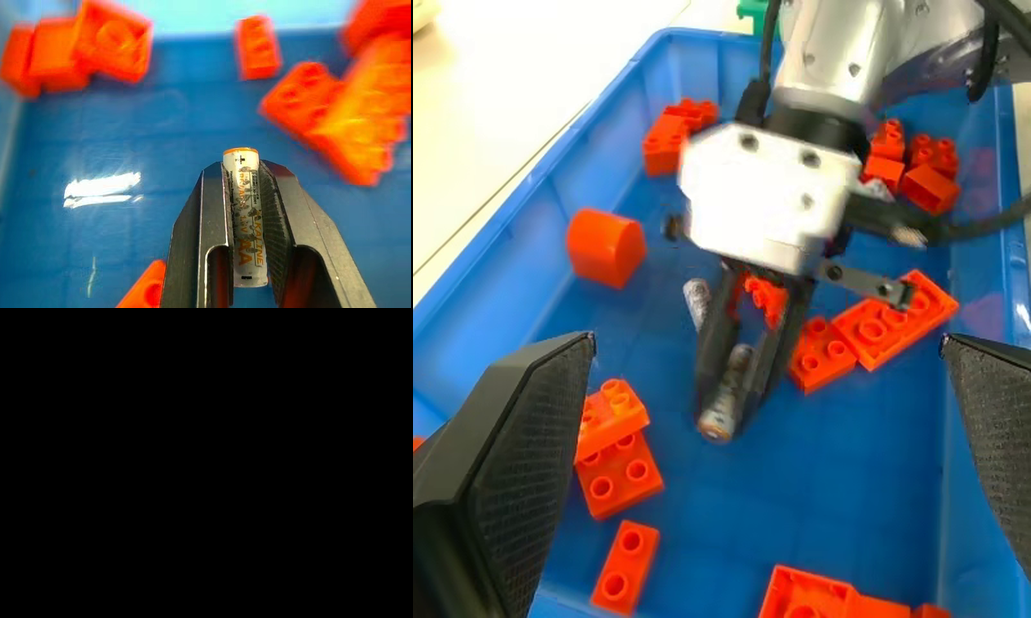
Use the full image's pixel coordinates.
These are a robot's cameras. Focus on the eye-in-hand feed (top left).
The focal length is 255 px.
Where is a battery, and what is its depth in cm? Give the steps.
Location: (244, 211)
Endpoints: (240, 147), (249, 287)
Size in pixels = √((249 - 240)² + (287 - 147)²) = 140 px
Real size ≈ 4.9 cm
Depth = focal length × real size / size in pixels = 255 × 4.9 / 140 = 8.9 cm
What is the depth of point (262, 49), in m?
0.131
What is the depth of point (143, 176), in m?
0.120
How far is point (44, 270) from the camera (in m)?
0.105
